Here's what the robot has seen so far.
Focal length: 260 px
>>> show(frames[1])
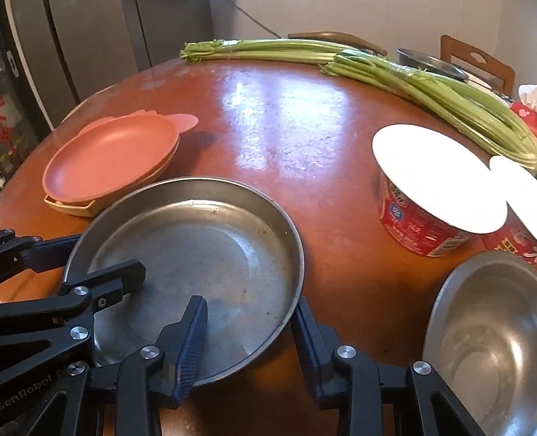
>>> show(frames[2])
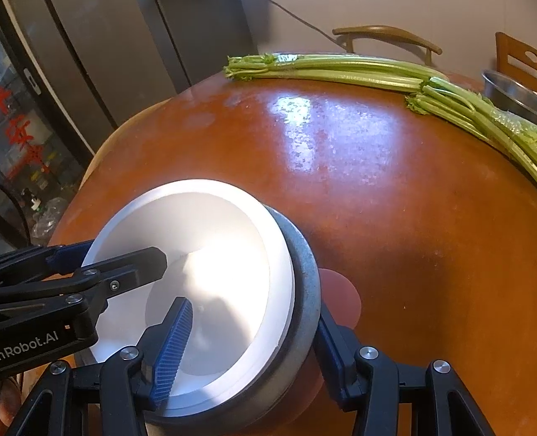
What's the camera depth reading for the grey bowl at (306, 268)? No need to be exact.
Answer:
0.11 meters
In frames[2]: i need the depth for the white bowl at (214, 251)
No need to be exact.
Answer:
0.15 meters
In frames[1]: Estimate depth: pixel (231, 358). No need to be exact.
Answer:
0.11 meters
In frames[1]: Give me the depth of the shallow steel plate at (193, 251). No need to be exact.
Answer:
0.15 meters
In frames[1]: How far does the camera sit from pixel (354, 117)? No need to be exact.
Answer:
0.29 meters
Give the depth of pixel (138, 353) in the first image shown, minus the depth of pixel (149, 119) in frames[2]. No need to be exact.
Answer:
-0.38 meters
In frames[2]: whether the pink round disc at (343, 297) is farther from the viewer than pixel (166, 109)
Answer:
no
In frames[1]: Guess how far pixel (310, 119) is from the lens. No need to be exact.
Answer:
0.28 meters
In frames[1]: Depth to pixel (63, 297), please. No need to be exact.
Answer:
0.08 meters
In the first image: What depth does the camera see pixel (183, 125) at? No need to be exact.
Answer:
0.22 meters
